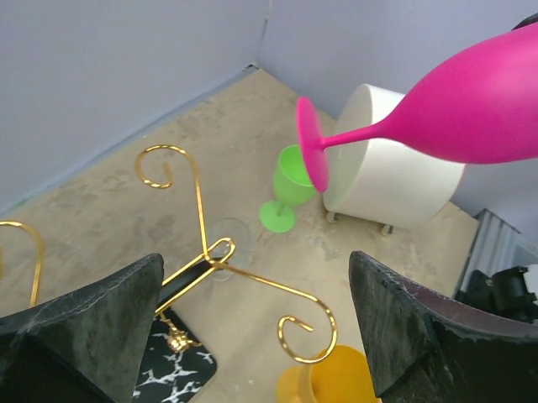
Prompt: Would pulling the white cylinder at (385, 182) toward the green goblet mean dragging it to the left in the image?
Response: Yes

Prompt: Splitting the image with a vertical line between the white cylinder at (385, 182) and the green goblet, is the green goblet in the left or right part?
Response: Left

